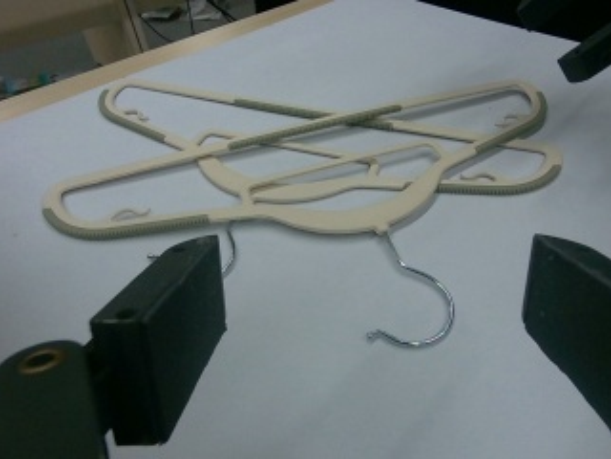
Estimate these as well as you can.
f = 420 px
Camera distance of the surface at (577,136)? It's roughly 33.0 centimetres from the lens.
Camera distance of the surface at (132,109)? It's roughly 39.3 centimetres from the lens.
Camera distance of the surface at (560,387)? It's roughly 18.7 centimetres from the lens.
Camera distance of the surface at (377,394)? It's roughly 19.3 centimetres from the lens.
Camera distance of the surface at (377,43)? It's roughly 48.1 centimetres from the lens.
Camera distance of the surface at (210,73)? It's roughly 44.3 centimetres from the lens.
Give an estimate of the distance between the surface at (377,394) and the surface at (577,136). Best guess: 28.6 centimetres.
What's the range from the camera to the surface at (340,203)? 28.9 centimetres, roughly.
